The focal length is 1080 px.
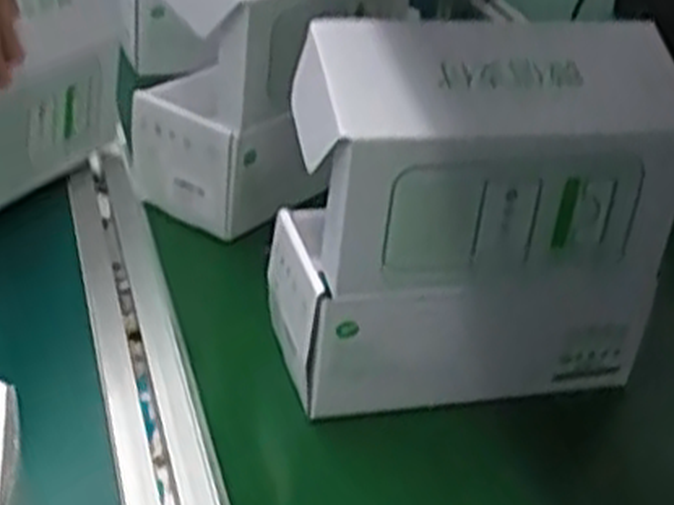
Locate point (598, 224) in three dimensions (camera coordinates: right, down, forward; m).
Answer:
(0.125, -0.013, 0.516)

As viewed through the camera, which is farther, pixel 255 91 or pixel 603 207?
pixel 255 91

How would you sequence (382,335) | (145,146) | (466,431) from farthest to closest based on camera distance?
(145,146), (466,431), (382,335)

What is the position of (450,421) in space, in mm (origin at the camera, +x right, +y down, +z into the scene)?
(61, 90, 577)

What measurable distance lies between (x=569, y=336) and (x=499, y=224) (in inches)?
3.40

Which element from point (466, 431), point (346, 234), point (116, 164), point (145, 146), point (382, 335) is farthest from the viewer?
point (116, 164)

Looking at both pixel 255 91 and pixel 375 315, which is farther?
pixel 255 91

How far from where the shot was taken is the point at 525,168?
49.1cm

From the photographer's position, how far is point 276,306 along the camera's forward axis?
0.564 m

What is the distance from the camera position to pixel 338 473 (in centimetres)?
57.5

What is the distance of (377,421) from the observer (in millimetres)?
559

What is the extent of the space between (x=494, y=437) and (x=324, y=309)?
0.149 meters

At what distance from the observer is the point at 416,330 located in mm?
528

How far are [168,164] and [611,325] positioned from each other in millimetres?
284

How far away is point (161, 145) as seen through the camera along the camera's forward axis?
0.658 meters

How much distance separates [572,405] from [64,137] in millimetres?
340

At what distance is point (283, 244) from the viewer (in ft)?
1.819

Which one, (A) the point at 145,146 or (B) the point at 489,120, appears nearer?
(B) the point at 489,120

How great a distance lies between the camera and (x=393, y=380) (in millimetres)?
545

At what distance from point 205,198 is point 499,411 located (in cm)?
22.0

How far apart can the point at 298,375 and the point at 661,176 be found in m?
0.199

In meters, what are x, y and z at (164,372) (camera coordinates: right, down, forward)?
(-0.091, 0.063, 0.569)

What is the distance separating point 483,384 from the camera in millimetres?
561
